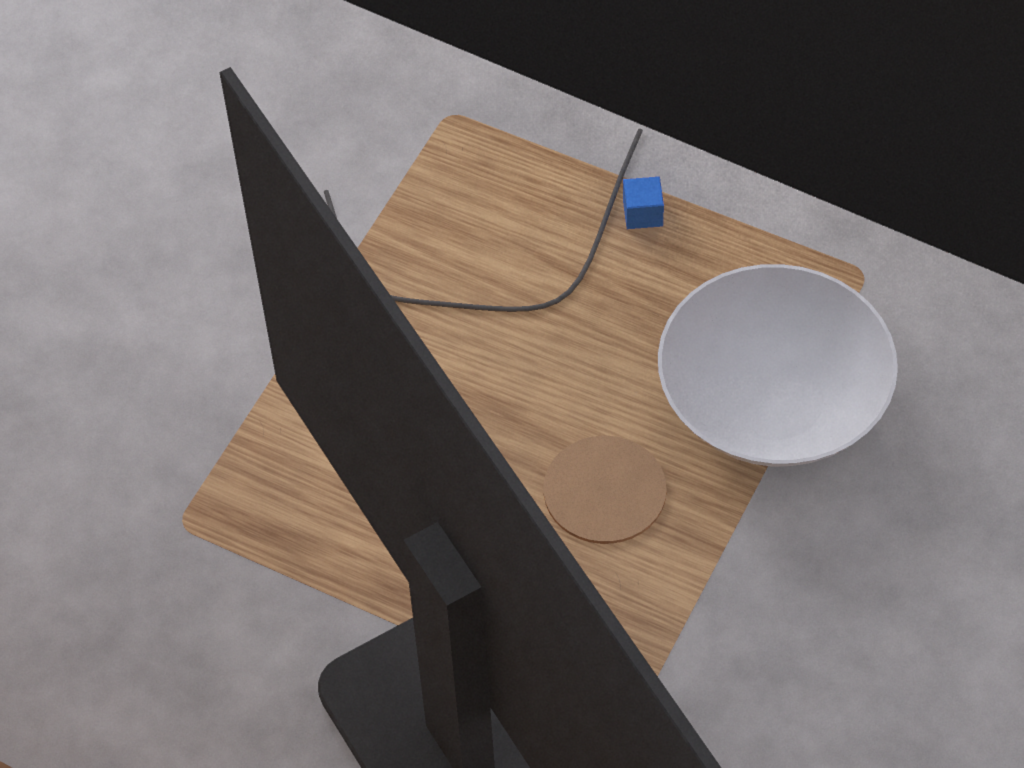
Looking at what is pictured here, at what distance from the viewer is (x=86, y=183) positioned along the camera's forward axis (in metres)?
2.17

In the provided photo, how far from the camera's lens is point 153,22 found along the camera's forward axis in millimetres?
2264

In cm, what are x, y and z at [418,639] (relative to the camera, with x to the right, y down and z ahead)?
(-6.3, 17.2, 175.9)

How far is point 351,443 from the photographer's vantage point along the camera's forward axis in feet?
5.89

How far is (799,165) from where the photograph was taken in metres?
2.66

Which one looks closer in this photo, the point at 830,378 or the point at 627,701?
the point at 627,701

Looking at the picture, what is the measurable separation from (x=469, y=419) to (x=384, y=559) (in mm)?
494

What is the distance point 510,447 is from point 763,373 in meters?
0.21

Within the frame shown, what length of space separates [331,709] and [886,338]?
1.667 feet

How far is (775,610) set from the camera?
76.23 inches

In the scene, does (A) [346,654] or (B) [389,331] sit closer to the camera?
(B) [389,331]

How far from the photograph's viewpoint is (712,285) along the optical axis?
2032 millimetres

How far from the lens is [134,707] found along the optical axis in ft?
6.25

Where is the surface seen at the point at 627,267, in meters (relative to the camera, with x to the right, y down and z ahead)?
(0.093, -0.094, 2.108)

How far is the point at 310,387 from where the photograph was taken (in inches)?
72.17

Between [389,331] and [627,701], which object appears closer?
[627,701]

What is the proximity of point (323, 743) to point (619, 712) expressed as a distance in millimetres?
461
